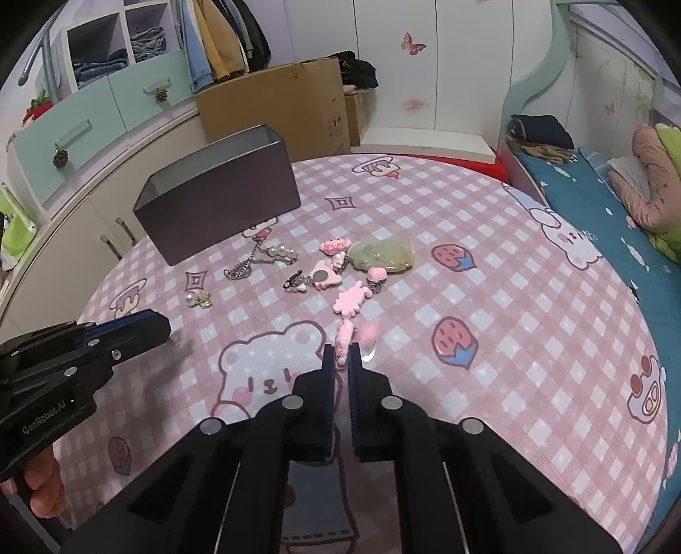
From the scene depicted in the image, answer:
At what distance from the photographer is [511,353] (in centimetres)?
12.4

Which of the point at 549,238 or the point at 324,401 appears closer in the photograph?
the point at 324,401

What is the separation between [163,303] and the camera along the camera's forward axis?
0.183 meters

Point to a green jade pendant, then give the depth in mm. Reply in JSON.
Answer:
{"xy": [382, 253], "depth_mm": 174}

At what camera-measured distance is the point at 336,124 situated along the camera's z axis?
0.803 metres

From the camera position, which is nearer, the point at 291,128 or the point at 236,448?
the point at 236,448

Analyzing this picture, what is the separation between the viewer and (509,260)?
0.167 m

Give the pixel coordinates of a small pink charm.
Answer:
(344,339)

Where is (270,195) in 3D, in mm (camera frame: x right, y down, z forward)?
(-62, -79, 216)

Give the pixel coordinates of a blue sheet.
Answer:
(616, 220)

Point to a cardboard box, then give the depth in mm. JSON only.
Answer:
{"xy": [272, 111], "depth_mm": 656}

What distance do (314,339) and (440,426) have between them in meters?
0.093

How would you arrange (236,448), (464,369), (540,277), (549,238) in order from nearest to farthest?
1. (236,448)
2. (464,369)
3. (540,277)
4. (549,238)

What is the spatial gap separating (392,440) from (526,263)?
0.169 meters

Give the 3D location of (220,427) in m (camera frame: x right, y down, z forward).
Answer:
(-0.036, 0.042, 0.063)

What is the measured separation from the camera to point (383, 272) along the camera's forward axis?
162mm

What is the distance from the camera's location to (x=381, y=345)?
5.56 inches

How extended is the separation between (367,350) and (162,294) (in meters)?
0.178

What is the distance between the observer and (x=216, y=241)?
220 mm

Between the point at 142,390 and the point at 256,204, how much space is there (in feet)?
0.583

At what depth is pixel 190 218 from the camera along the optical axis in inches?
7.58
